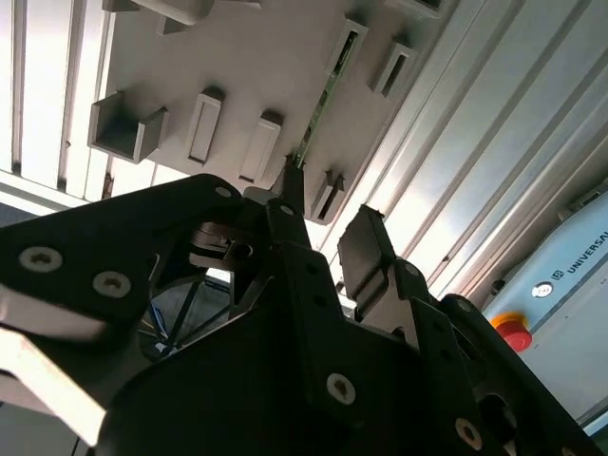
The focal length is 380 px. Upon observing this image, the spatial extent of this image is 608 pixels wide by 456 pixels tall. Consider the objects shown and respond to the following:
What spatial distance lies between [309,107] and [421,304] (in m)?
0.217

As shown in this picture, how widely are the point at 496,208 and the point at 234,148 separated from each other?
23.3cm

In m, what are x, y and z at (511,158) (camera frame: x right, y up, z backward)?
(0.171, 0.055, -0.306)

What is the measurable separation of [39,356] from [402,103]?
28.0 cm

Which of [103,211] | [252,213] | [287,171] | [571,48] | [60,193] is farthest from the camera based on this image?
[60,193]

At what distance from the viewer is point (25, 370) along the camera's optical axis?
0.219 feet

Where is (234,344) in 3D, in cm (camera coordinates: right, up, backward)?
(-1.3, -2.3, -7.3)

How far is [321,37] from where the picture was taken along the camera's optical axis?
26.2 centimetres

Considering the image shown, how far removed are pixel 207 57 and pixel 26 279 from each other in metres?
0.247

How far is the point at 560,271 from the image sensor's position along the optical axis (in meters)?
0.316

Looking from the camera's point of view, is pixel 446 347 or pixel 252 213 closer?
pixel 446 347

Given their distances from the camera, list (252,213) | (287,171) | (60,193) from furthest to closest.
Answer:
(60,193) → (287,171) → (252,213)

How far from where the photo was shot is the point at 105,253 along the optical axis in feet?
0.247

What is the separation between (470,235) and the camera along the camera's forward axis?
348 millimetres

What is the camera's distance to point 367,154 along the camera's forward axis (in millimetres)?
306

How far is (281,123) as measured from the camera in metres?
0.293

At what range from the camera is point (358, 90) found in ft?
0.916

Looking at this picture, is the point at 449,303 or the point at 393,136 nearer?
the point at 449,303

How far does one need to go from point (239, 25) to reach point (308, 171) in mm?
119

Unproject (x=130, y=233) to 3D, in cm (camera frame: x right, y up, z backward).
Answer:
(-3.8, -0.2, -8.3)

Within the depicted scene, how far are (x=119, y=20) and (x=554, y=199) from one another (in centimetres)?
37.4

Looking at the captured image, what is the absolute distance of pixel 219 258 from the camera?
11.2cm

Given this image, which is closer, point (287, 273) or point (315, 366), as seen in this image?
point (315, 366)
